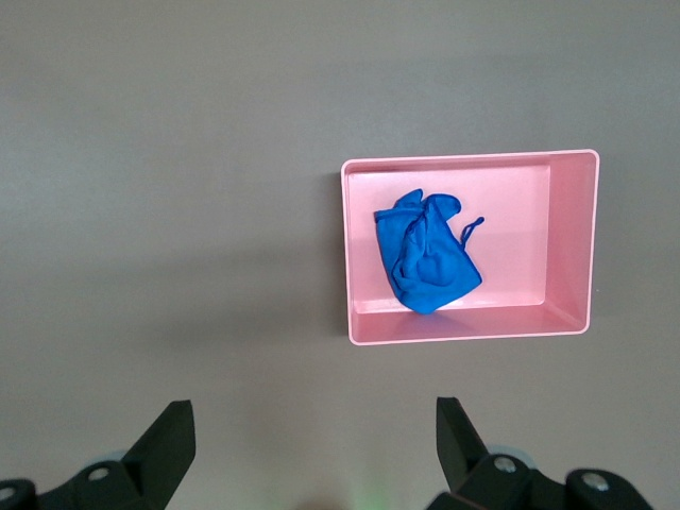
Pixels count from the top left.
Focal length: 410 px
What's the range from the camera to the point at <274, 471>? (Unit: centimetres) ~68.8 centimetres
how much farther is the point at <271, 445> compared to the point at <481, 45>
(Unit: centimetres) ~11.5 centimetres
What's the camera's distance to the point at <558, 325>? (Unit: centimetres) ~56.1 centimetres
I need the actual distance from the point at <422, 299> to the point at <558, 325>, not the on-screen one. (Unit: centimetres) ~18.7 centimetres
